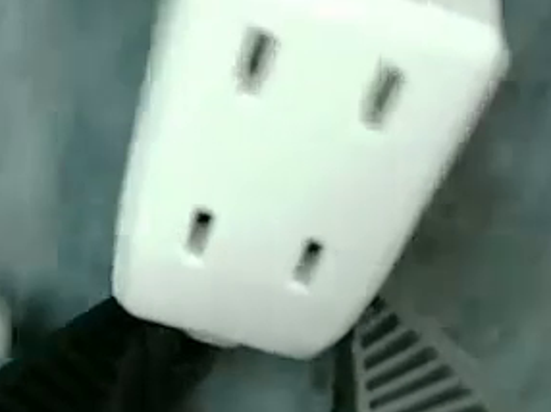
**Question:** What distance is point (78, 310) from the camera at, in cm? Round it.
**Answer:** 11

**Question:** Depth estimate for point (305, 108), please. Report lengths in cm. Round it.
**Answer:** 8

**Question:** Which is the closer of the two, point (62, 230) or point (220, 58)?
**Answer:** point (220, 58)

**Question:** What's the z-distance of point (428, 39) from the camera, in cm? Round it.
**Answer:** 8

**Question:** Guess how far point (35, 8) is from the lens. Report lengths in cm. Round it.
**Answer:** 9

